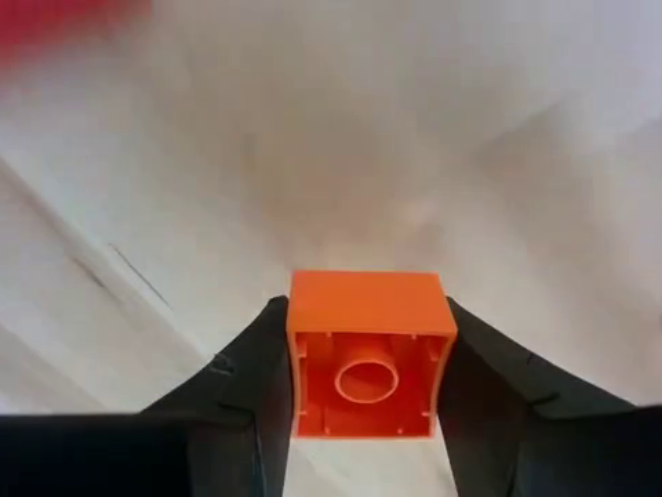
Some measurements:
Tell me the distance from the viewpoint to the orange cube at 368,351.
approx. 88 millimeters

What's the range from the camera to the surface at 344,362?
approx. 88 millimeters

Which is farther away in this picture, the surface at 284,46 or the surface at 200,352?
the surface at 200,352

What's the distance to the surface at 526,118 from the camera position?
approx. 114 millimeters

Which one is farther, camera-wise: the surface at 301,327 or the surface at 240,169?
the surface at 240,169

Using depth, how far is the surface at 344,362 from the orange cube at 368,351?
approx. 5 millimeters

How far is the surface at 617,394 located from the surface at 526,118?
approx. 113 millimeters

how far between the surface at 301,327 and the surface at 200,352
approx. 73 millimeters

